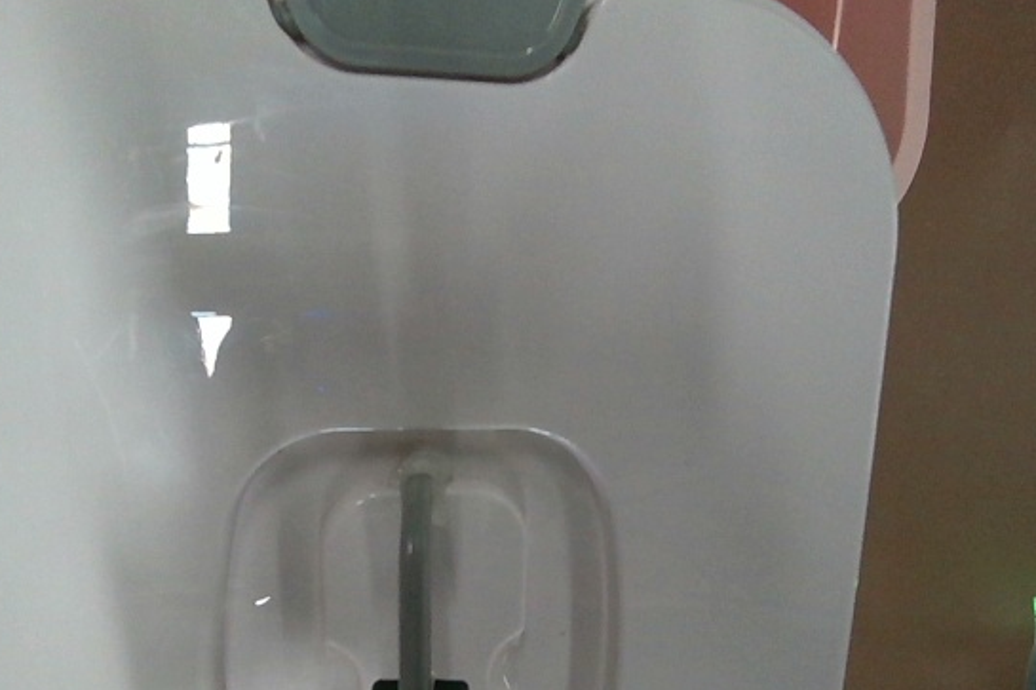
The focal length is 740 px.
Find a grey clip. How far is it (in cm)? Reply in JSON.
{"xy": [430, 27], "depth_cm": 16.8}
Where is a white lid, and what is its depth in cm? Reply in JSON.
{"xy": [99, 459], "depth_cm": 17.6}
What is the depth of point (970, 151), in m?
0.47
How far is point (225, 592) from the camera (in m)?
0.19
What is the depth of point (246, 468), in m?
0.18
